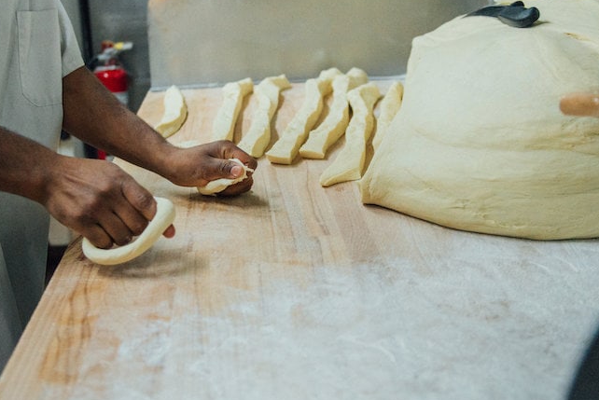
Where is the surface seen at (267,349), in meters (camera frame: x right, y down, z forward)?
(-0.04, 0.17, 0.85)

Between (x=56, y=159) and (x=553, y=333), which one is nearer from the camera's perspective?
(x=553, y=333)

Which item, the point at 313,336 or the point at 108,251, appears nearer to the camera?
the point at 313,336

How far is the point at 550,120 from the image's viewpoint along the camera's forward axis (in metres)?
1.18

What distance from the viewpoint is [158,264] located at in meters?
1.09

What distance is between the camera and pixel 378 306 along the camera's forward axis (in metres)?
0.95

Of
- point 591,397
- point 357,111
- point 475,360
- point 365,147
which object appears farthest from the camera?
point 357,111

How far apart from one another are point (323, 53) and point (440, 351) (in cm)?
178

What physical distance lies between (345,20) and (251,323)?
1743mm

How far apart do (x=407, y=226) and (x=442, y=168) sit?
0.38 ft

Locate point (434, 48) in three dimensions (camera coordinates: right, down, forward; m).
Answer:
(0.30, -0.34, 1.58)

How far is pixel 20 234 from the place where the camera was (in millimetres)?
1389

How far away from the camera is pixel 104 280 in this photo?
1.04 metres

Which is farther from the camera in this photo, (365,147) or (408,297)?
(365,147)

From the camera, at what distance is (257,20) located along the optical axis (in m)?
2.42

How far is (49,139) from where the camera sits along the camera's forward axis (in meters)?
1.39

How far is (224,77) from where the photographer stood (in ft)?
8.09

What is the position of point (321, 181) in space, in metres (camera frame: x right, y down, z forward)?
(0.04, -0.04, 1.45)

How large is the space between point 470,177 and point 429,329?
385 mm

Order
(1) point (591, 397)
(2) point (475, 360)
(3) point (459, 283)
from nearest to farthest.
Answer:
1. (1) point (591, 397)
2. (2) point (475, 360)
3. (3) point (459, 283)

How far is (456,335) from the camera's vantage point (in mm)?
885

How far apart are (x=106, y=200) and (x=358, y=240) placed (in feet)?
1.32

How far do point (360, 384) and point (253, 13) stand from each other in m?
1.84
